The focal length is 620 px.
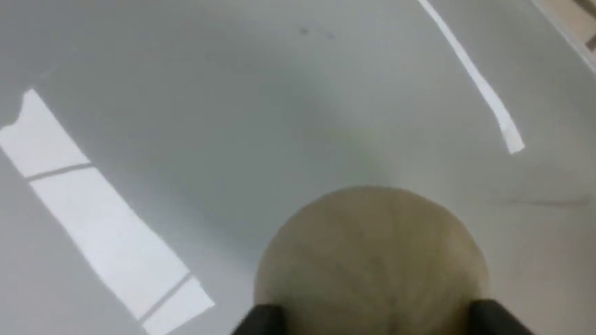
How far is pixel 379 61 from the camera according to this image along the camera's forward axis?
0.175 m

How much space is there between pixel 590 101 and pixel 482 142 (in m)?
0.031

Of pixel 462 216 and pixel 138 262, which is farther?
pixel 138 262

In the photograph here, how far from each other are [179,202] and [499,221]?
101 mm

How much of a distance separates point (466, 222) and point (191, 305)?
0.093 m

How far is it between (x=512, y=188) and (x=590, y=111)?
1.14 inches

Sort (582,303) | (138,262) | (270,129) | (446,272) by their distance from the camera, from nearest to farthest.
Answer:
1. (446,272)
2. (582,303)
3. (270,129)
4. (138,262)

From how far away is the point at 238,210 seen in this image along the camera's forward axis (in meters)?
0.195

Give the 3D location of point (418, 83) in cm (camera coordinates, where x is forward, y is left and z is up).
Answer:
(17.0, -3.3, 2.3)

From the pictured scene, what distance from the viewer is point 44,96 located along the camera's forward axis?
0.221 metres

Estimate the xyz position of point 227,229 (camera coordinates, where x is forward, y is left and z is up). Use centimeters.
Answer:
(19.7, 2.2, -1.9)

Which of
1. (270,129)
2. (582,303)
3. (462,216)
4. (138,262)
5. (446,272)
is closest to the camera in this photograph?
(446,272)

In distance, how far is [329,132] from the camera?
7.19 inches

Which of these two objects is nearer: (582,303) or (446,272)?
(446,272)

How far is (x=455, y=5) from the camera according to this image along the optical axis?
0.158 meters

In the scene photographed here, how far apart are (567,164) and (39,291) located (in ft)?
0.591

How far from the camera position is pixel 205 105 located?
0.198 meters

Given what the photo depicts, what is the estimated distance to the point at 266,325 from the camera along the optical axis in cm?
10.4

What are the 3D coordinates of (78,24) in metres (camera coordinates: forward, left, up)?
(0.215, 0.072, 0.047)

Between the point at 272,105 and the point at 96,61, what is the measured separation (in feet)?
0.213

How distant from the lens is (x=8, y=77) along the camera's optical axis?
22.7 centimetres

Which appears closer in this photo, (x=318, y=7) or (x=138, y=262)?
(x=318, y=7)

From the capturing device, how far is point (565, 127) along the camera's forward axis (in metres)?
0.145
